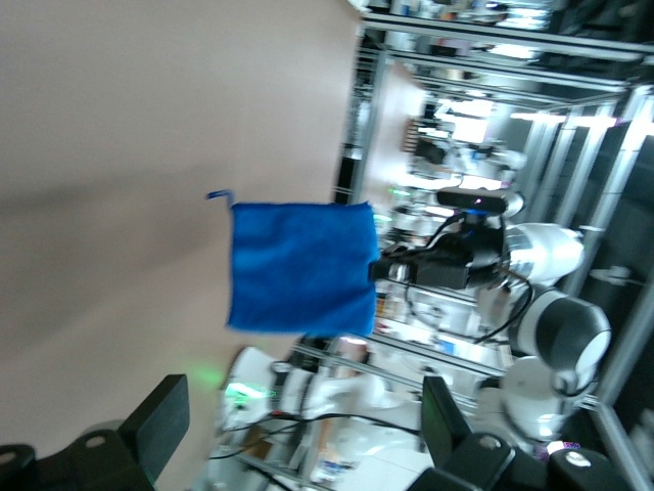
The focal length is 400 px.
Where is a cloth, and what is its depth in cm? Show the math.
Location: (302, 256)
Endpoints: (232, 267), (368, 270)
Size in pixels = sqrt((368 - 232)^2 + (270 - 267)^2) = 136 px
Actual size ≈ 15.2 cm
Distance from the camera = focal length * actual size / size in pixels = 400 * 15.2 / 136 = 44.7 cm
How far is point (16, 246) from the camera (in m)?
0.400
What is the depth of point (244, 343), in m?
1.051
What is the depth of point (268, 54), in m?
0.803
